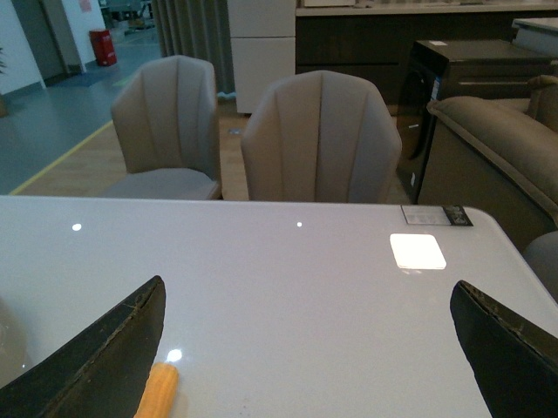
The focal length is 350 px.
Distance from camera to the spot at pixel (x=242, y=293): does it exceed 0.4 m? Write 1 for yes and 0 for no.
1
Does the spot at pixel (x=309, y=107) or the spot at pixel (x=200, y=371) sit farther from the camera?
The spot at pixel (x=309, y=107).
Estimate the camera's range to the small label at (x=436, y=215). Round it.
0.78 m.
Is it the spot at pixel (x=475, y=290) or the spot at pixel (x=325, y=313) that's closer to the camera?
The spot at pixel (x=475, y=290).
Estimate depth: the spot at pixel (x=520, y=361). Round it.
0.07 m.
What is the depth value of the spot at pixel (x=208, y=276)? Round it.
0.62 m.
